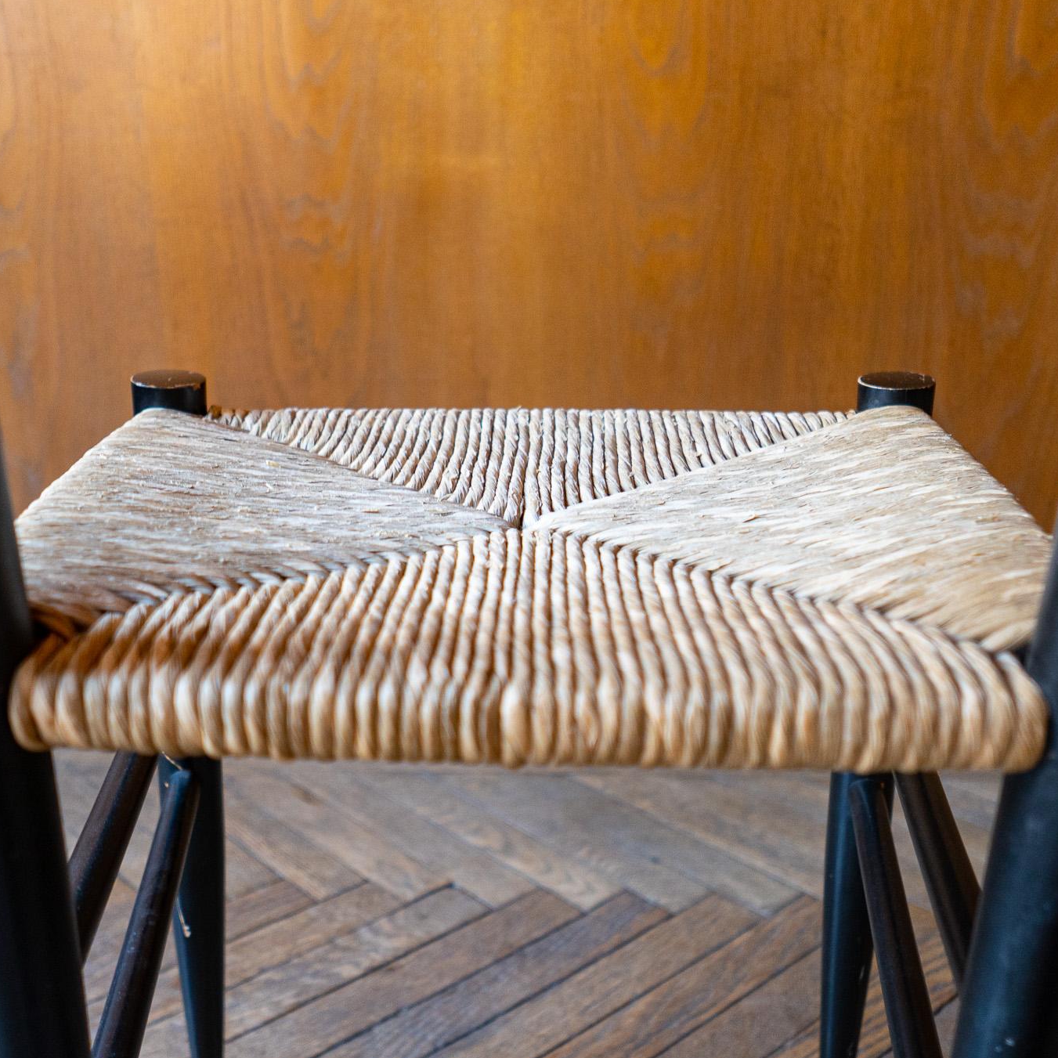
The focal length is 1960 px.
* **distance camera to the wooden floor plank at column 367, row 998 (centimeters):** 131
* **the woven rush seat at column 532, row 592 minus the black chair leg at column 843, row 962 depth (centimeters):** -33
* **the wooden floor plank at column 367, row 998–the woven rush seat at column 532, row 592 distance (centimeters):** 59
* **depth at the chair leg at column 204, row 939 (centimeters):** 114
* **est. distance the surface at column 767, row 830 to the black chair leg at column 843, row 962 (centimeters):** 41
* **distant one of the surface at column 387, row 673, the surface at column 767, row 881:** surface at column 767, row 881
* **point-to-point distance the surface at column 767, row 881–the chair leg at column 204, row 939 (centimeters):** 48
